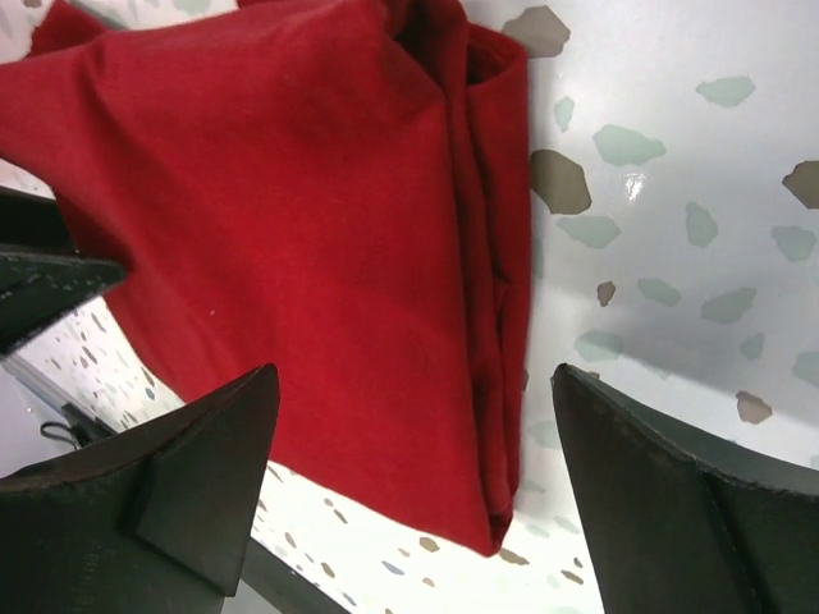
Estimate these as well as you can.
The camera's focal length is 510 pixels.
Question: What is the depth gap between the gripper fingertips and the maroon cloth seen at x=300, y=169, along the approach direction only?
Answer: Close to 4.8 centimetres.

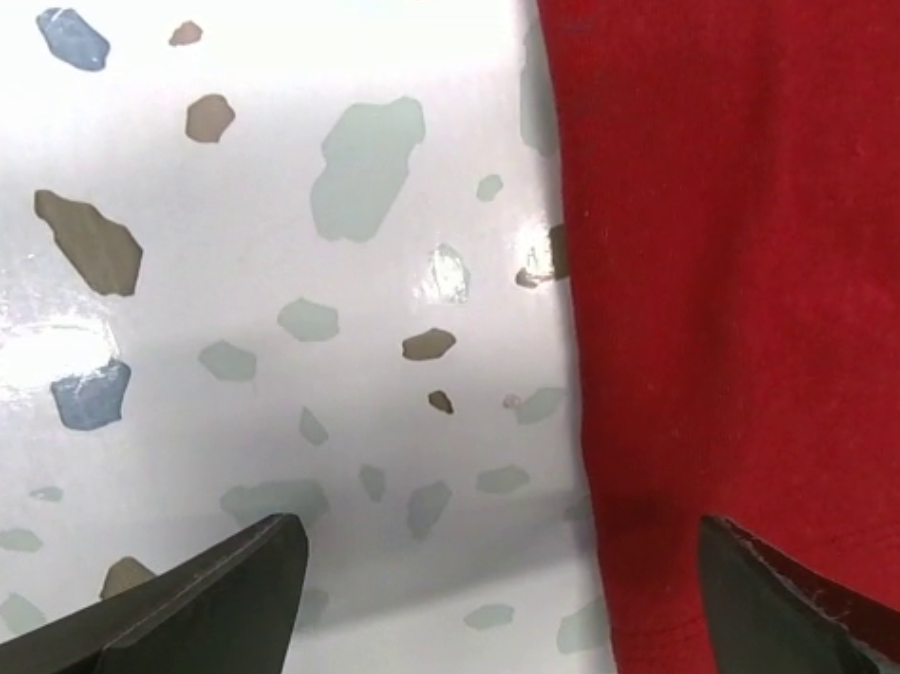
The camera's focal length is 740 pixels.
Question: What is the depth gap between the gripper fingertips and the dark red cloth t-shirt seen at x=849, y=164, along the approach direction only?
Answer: Close to 5.8 centimetres.

